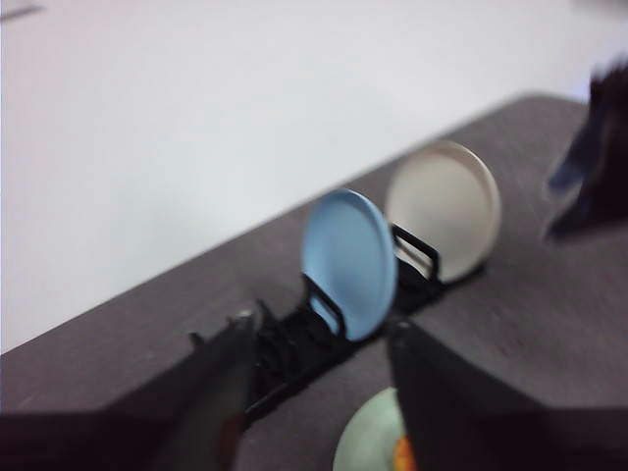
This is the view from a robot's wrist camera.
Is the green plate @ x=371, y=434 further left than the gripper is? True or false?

false

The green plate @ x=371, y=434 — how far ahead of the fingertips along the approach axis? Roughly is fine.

269 millimetres

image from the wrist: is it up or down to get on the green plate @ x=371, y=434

down

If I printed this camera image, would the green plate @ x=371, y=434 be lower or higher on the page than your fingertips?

lower

